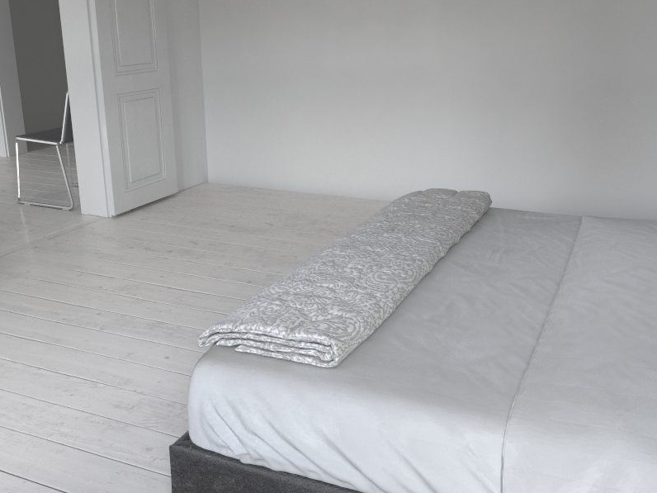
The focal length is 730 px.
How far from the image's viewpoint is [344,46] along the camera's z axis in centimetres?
489

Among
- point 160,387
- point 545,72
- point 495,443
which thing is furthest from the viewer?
point 545,72

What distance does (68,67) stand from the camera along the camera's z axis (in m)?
4.49

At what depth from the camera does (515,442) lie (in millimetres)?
1354

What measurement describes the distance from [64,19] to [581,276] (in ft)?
12.0

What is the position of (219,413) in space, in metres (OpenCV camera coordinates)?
(-0.24, 0.36, 1.62)

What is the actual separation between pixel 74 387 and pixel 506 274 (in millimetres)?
1559

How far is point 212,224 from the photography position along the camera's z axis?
4.54m

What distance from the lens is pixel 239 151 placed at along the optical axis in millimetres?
5480

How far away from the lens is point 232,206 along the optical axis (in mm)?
4946

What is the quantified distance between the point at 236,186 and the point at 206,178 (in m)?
0.30

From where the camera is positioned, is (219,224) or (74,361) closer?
(74,361)

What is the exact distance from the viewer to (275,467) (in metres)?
1.59

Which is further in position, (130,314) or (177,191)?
(177,191)

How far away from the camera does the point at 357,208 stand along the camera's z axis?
485 cm

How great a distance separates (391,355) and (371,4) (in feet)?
11.8

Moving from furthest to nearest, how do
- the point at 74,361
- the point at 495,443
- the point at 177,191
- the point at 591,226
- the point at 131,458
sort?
the point at 177,191
the point at 74,361
the point at 591,226
the point at 131,458
the point at 495,443

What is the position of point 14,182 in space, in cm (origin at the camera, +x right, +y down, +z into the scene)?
(-243, -50, 570)

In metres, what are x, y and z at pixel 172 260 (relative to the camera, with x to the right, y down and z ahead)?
(-0.82, 0.07, 3.90)

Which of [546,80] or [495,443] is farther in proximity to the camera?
[546,80]

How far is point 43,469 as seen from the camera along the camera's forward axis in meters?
2.16

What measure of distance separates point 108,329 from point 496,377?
2.00 meters

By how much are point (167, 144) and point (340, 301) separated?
3567 millimetres
